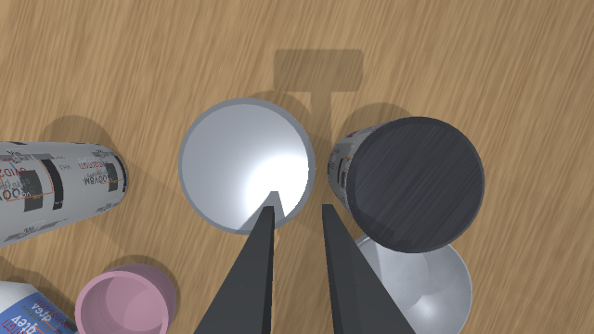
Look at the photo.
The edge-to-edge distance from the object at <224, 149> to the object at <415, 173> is 0.017 meters.
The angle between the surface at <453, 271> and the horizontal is 66°.
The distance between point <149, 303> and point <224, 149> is 0.210 meters.
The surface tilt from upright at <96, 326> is 7°.
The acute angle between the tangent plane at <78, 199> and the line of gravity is 0°.
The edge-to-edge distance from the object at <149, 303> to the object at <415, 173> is 0.171 meters.
